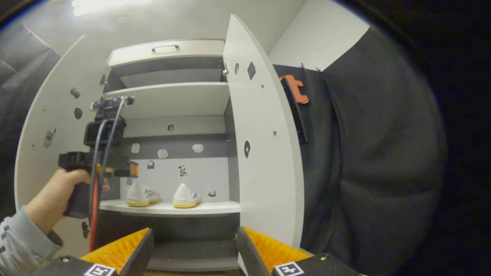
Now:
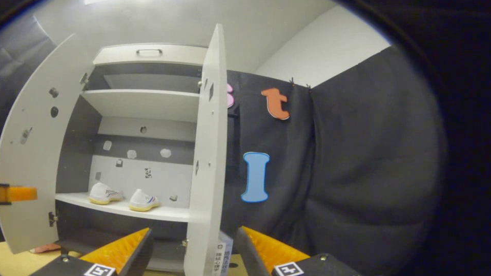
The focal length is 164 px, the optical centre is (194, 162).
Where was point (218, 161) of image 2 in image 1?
[288, 125]
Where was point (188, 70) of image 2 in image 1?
[208, 62]
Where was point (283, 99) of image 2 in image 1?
[299, 84]
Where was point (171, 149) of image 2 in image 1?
[203, 144]
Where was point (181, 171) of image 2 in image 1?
[217, 164]
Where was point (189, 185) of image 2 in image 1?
[231, 175]
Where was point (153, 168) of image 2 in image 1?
[187, 165]
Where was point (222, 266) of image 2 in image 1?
hidden
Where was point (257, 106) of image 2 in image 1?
hidden
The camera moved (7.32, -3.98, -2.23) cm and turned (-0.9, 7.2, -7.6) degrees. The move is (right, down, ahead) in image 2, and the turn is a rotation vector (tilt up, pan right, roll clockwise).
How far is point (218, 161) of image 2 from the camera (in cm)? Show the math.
Match in image 1: (288, 125)
Lens distortion: too large to triangulate
Depth by eye ≈ 22.0 cm
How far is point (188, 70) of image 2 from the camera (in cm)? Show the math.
Match in image 1: (208, 62)
Lens distortion: too large to triangulate
Depth by eye ≈ 58.7 cm
